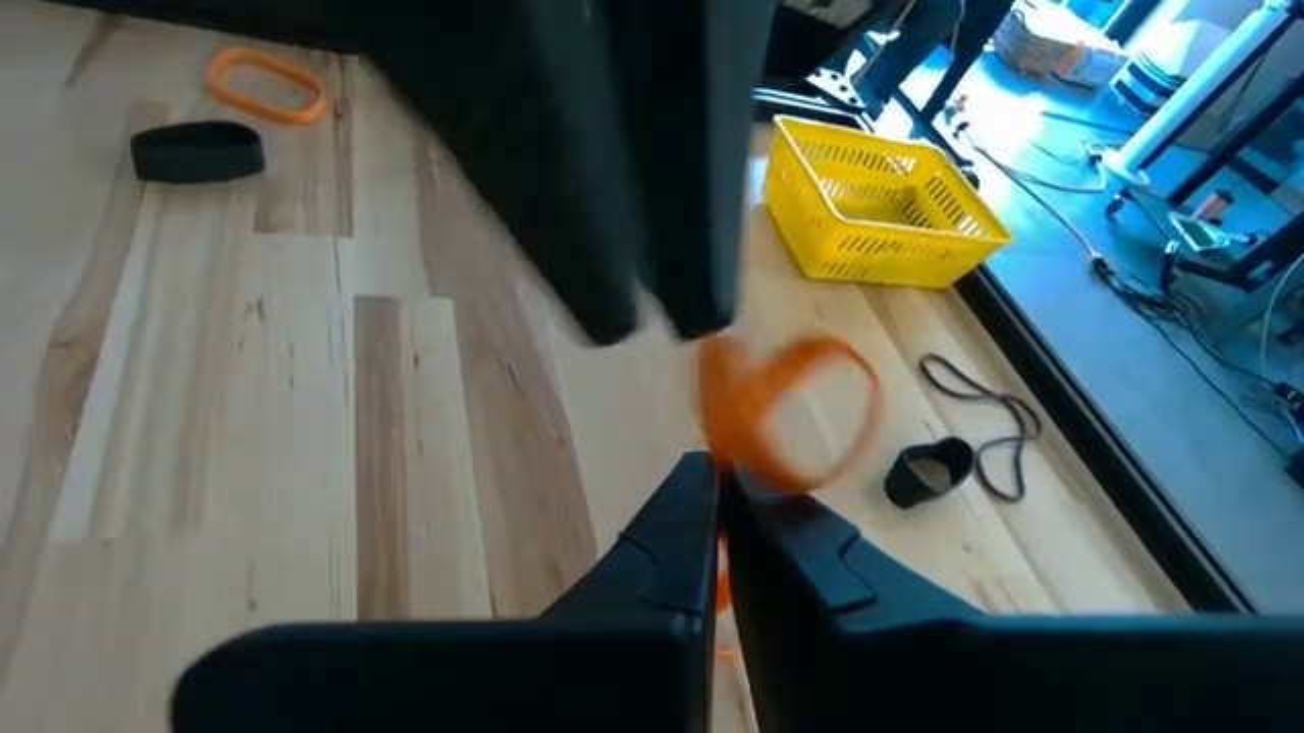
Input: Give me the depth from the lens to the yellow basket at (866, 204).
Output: From the lens, the yellow basket at (866, 204) is about 520 mm away.
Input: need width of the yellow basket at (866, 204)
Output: The span of the yellow basket at (866, 204) from edge to edge is 168 mm.
